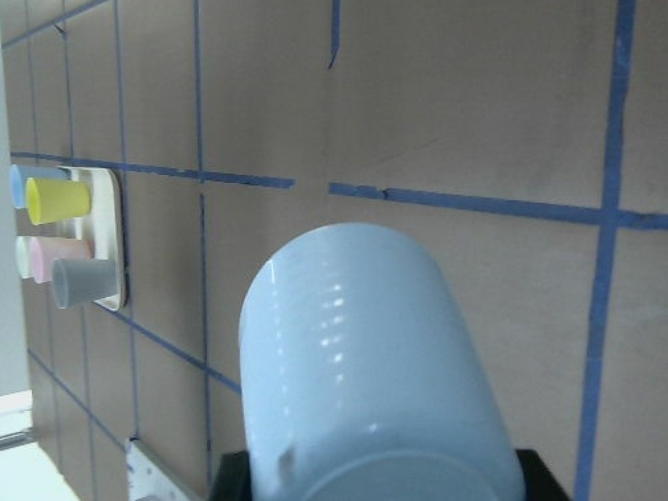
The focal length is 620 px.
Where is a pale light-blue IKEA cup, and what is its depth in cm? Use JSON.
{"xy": [387, 472], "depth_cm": 11.5}
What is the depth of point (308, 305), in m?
0.152
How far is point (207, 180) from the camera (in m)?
0.708
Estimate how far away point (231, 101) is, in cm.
64.9
